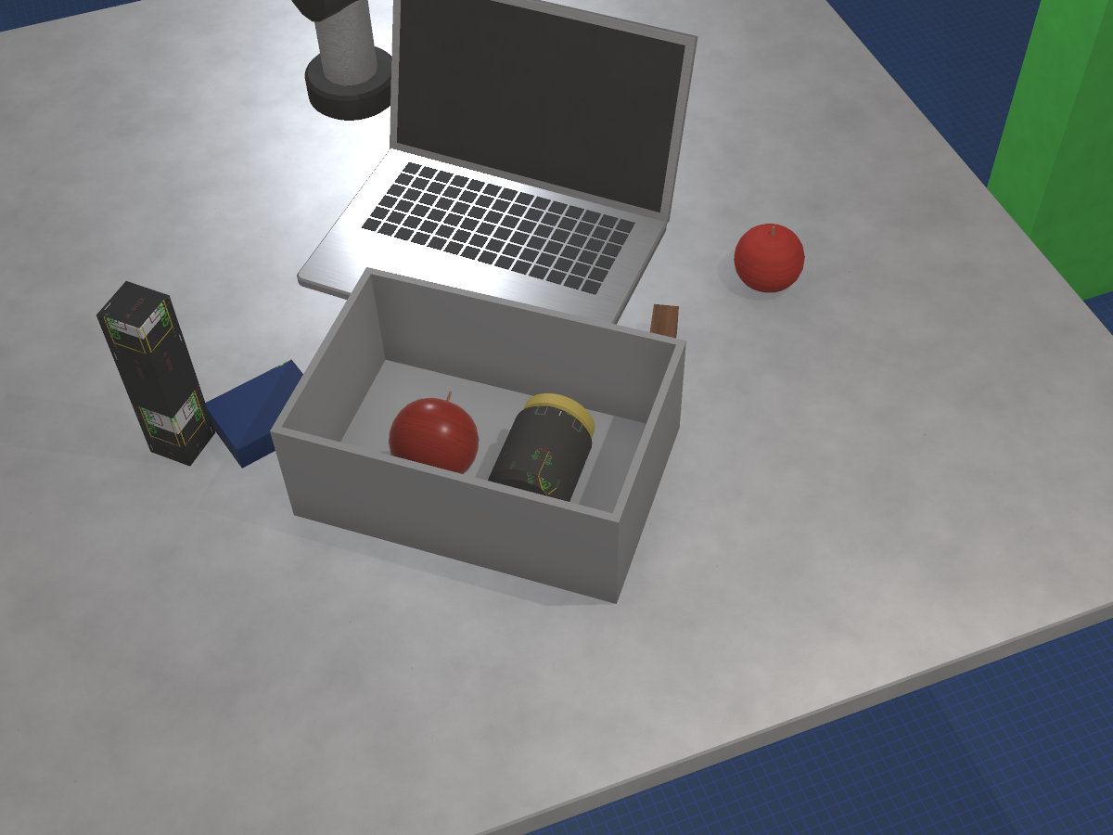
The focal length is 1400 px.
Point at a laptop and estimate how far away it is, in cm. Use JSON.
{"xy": [519, 156], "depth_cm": 148.3}
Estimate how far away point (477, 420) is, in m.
1.307
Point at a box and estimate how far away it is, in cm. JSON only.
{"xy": [253, 412], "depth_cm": 128.6}
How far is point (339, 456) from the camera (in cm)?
114.7
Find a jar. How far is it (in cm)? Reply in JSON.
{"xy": [546, 447], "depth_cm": 119.5}
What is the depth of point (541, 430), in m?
1.205
